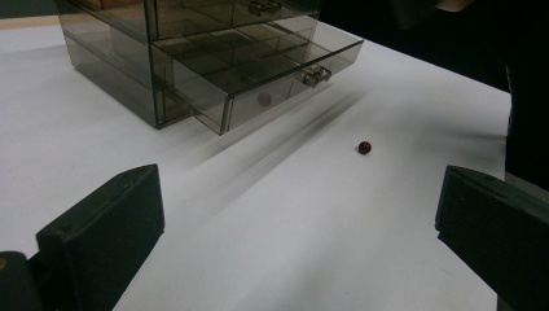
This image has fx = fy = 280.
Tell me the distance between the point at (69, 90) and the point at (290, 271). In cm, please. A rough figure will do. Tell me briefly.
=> Somewhere around 25 cm.
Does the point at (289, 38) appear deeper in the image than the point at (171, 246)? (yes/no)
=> Yes.
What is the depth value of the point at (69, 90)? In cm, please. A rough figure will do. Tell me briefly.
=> Estimated at 25 cm.
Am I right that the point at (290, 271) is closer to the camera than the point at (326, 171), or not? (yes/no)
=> Yes.
